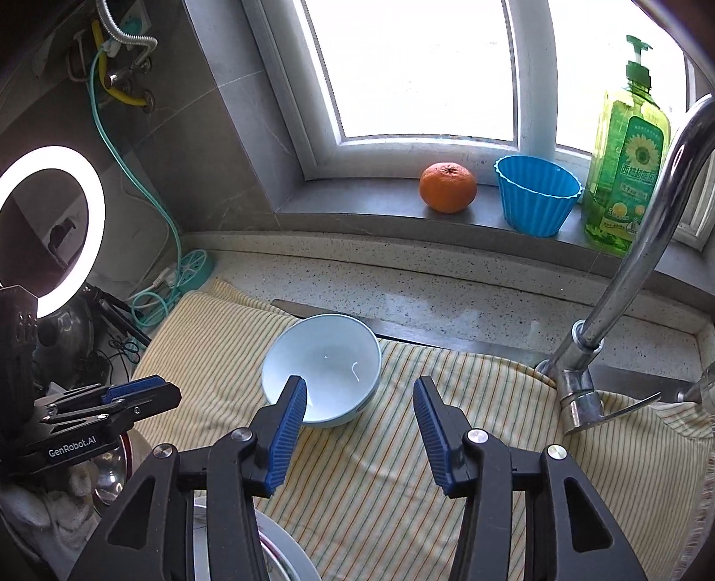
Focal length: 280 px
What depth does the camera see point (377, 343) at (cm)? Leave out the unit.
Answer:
23.2
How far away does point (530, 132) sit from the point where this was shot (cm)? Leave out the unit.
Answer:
28.2
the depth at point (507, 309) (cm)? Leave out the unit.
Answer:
32.3
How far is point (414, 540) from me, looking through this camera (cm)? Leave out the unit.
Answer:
15.5
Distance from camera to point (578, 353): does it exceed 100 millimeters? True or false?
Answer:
True.
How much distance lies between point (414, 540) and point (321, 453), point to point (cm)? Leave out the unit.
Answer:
12.0
